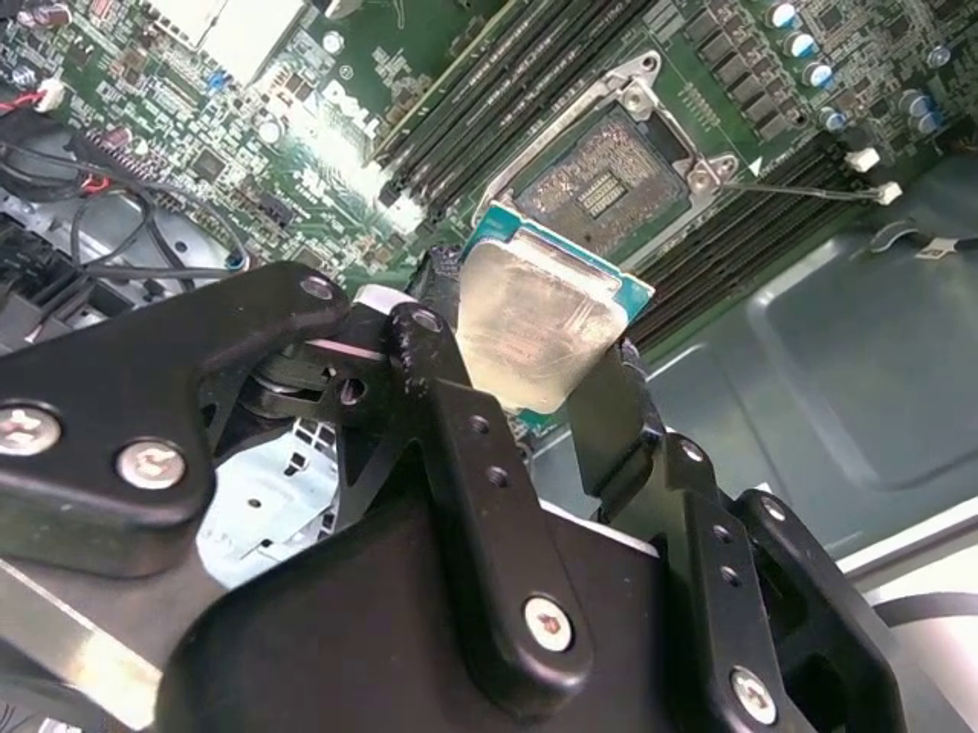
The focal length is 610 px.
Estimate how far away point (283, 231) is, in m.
0.282
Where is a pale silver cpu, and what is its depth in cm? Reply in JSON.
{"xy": [538, 319], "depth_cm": 14.6}
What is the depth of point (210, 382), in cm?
7.8
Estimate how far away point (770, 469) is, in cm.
23.1
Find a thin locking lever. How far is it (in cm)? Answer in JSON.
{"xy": [795, 190], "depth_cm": 26.1}
